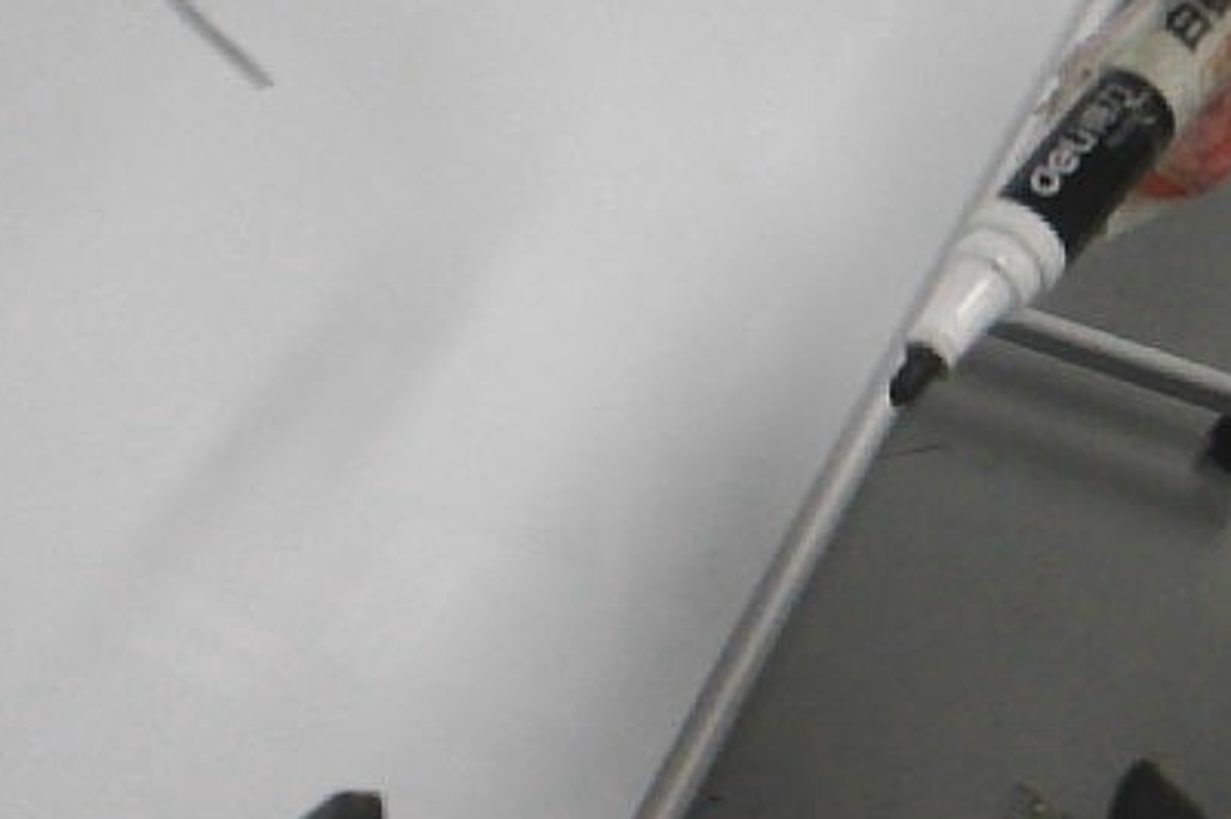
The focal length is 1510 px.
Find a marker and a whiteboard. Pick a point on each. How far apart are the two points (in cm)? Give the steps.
Marker: pixel (1186, 35), depth ≈ 21.4 cm
Whiteboard: pixel (386, 420), depth ≈ 38.6 cm
Gap across the image ≈ 16.1 cm
Depth gap = 38.6 - 21.4 = 17.2 cm
Total distance = √(gap across the image² + depth gap²) = √(16.1² + 17.2²) = 23.6 cm
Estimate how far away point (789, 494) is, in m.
0.497
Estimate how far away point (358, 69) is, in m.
0.372
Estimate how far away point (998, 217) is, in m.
0.201
